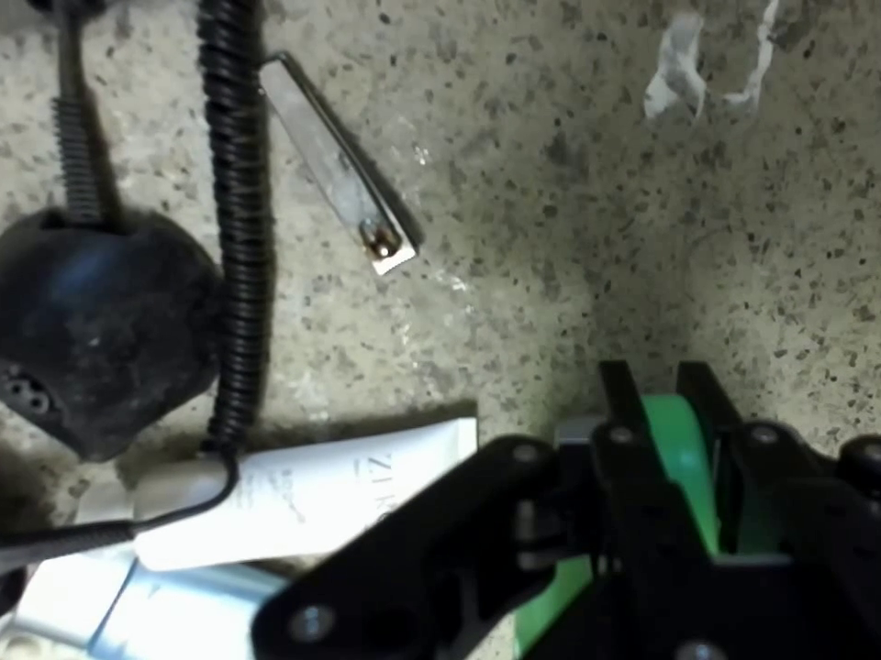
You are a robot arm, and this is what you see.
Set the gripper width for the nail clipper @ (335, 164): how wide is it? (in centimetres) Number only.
1.2
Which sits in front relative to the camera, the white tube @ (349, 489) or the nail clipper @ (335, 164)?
nail clipper
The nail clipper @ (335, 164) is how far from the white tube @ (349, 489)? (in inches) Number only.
3.6
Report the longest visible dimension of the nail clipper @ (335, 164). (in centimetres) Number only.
5.7
